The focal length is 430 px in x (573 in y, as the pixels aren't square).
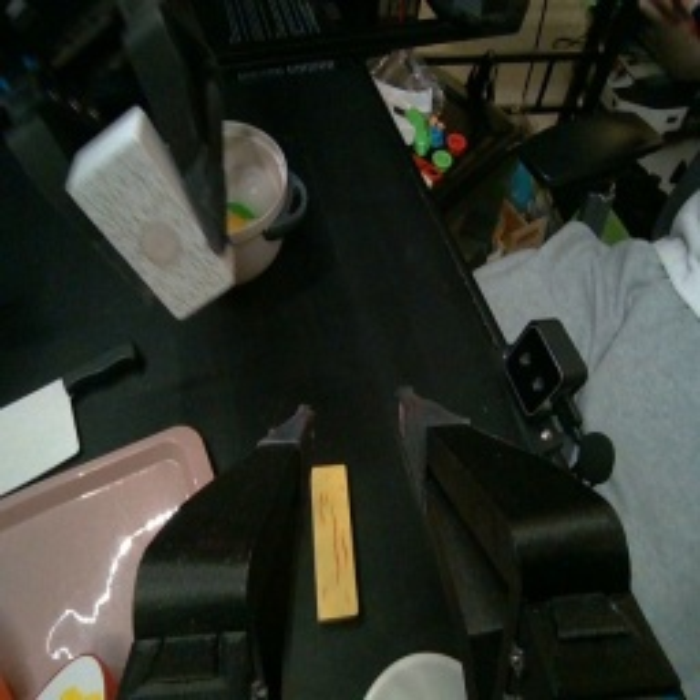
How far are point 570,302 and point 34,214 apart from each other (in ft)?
1.788

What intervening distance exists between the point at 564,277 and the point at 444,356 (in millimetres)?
189

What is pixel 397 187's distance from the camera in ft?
1.502

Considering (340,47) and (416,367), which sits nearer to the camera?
(416,367)

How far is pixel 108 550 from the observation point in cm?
28.5

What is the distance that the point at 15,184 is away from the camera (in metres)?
0.432

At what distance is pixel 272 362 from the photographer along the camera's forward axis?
1.175ft

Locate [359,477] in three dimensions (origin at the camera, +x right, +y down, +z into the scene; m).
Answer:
(0.006, 0.069, 0.318)

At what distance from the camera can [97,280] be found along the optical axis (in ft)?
1.266

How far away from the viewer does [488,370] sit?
363 mm

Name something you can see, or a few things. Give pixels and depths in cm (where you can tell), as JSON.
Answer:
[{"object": "rice", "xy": [151, 206]}, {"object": "yellow stick", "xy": [332, 540], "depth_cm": 28.3}]

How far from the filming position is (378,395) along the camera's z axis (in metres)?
0.349

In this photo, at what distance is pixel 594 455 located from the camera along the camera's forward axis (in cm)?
28.1

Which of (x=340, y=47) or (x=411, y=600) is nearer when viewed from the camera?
(x=411, y=600)

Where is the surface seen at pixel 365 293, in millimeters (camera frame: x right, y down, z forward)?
(12, -41, 394)

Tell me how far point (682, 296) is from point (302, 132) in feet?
1.372

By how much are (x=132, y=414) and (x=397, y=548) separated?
21.6cm

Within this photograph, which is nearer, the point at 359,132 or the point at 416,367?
the point at 416,367
